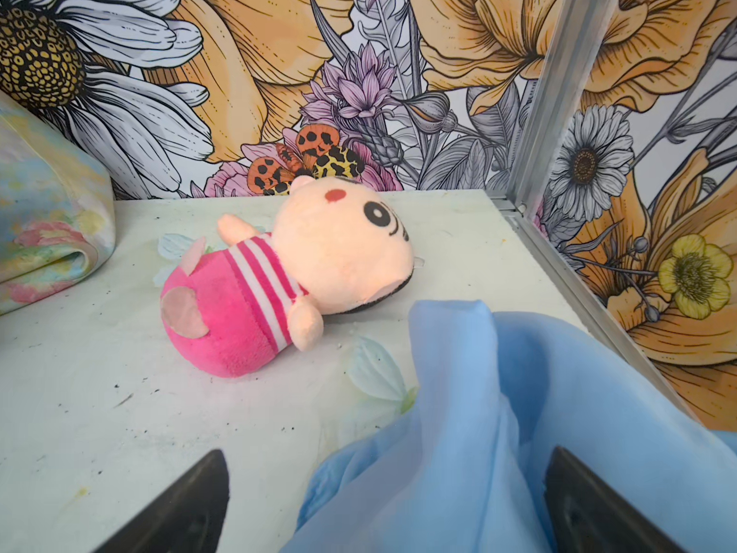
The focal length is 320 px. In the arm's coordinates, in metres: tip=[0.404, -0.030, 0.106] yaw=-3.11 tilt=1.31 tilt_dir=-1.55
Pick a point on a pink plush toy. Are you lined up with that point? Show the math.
Pink plush toy: pixel (283, 288)
Spot straight below the gripper: (376, 549)
Gap right in the image ~ -0.062 m
Gap up in the image ~ 0.117 m
Image right, in the arm's axes = (cos(yaw), sin(yaw)) = (cos(-3.11), sin(-3.11)) = (-1.000, -0.032)
Image up, in the arm's axes = (-sin(yaw), cos(yaw)) = (0.032, -1.000)
Move = gap right * image right + gap up * image up = -0.062 * (-1.000, -0.032) + 0.117 * (0.032, -1.000) = (0.066, -0.115) m
Goal = tip + move = (0.404, -0.030) + (0.066, -0.115) = (0.470, -0.145) m
Distance to move = sqrt(0.066**2 + (-0.115)**2) = 0.133 m
Lined up (within 0.02 m)? 0.133 >= 0.02, so no
